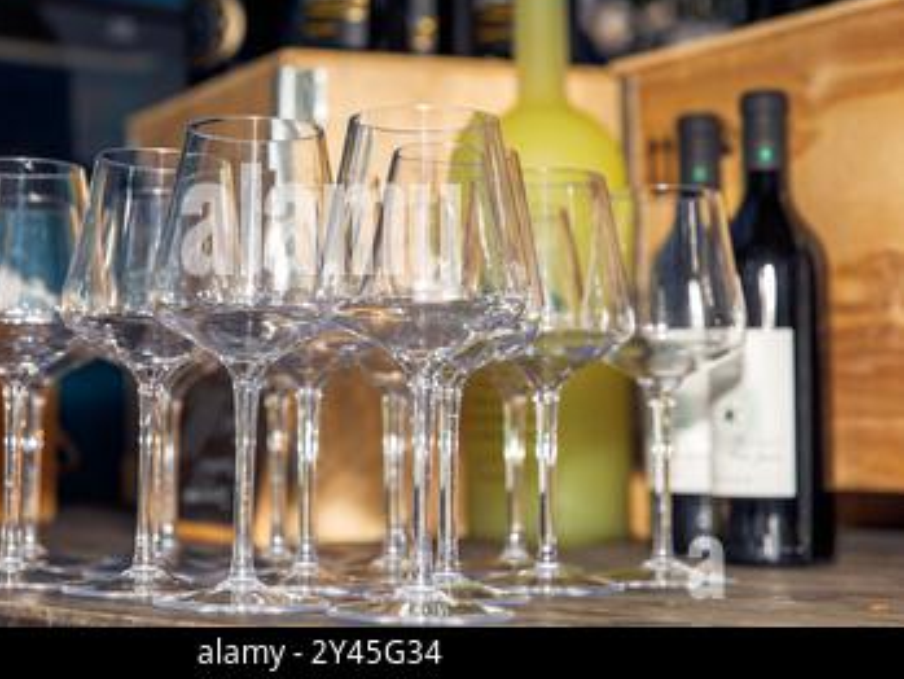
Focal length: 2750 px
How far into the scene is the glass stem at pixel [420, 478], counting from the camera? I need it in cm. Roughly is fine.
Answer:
130 centimeters
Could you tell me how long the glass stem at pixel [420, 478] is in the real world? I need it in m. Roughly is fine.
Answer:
0.10 meters
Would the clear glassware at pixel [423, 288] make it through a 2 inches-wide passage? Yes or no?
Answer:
no
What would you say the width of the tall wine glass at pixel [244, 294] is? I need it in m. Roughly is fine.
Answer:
0.08 meters
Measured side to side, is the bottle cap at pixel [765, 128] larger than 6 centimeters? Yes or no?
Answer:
no
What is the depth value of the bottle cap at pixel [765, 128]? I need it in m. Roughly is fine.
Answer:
1.64 meters
